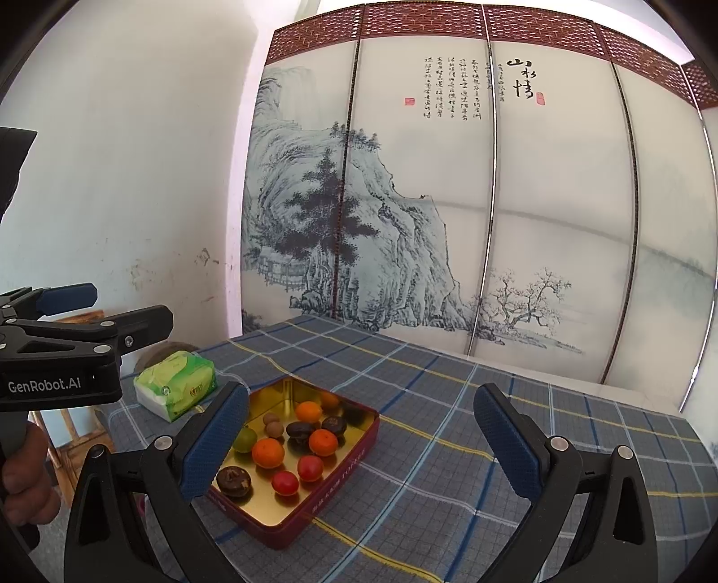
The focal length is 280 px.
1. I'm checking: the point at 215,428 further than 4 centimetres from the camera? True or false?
True
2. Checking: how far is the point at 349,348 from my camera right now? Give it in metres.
About 0.710 metres.
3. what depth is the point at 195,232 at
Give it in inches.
39.2 inches or so.
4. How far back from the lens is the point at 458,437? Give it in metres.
Its depth is about 0.387 metres.
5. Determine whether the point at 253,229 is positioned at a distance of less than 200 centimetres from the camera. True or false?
True
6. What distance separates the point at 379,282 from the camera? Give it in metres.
About 0.923 metres.
